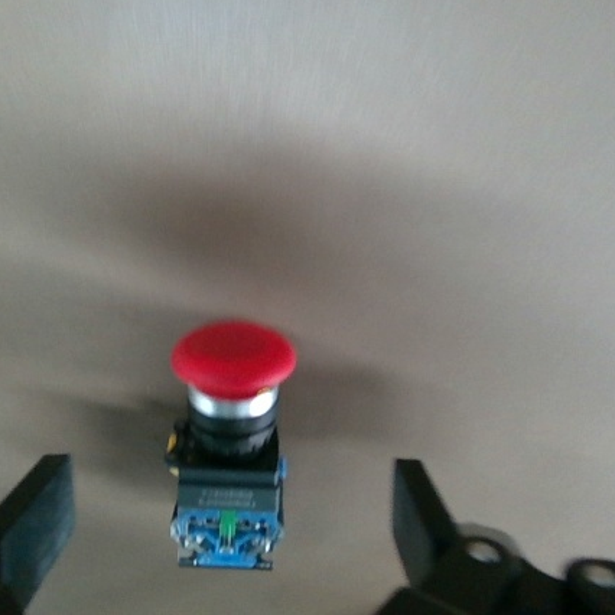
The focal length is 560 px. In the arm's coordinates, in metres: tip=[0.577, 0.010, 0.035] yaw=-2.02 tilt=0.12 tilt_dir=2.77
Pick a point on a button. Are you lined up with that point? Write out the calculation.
Button: pixel (230, 413)
Going straight down, the gripper lands at: (239, 451)
Gap right in the picture ≈ -0.002 m
Gap up in the picture ≈ 0.013 m
Picture right, in the arm's axes = (cos(yaw), sin(yaw)) = (cos(-2.02), sin(-2.02)) = (-0.434, -0.901)
Picture up, in the arm's axes = (-sin(yaw), cos(yaw)) = (0.901, -0.434)
Move = gap right · picture right + gap up · picture up = -0.002 · (-0.434, -0.901) + 0.013 · (0.901, -0.434) = (0.013, -0.004) m
Goal = tip + move = (0.577, 0.010) + (0.013, -0.004) = (0.590, 0.006) m
Distance to move = √(0.013² + (-0.004)²) = 0.014 m
Lined up (within 0.02 m)? 0.014 < 0.02, so yes
